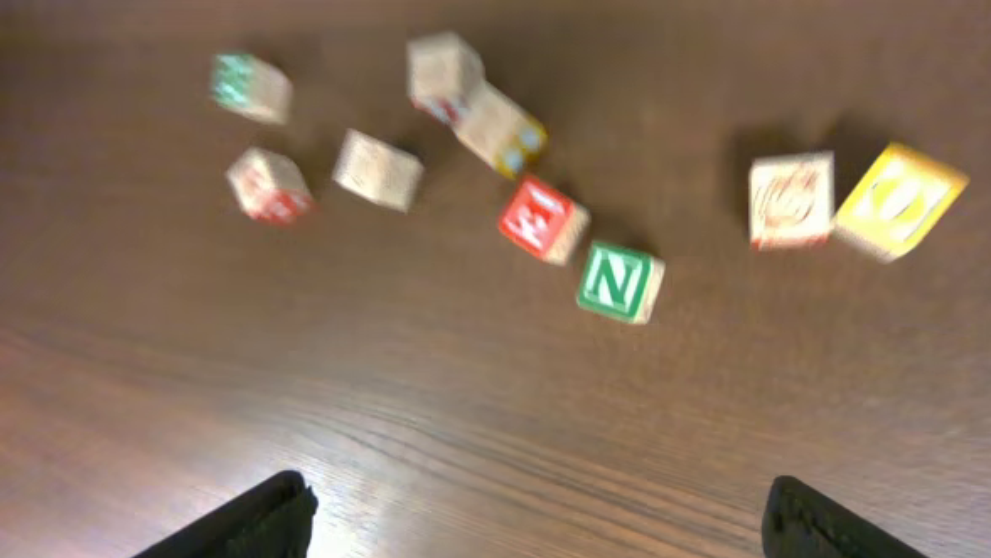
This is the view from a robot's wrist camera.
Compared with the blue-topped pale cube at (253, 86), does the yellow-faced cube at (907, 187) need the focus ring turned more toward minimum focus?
Yes.
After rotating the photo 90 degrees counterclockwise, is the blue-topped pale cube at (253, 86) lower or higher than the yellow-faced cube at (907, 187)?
Lower.
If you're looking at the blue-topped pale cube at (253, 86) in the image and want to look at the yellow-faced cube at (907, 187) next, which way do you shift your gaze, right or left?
Right.
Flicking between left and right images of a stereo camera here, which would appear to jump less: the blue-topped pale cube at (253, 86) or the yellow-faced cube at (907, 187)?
The blue-topped pale cube.
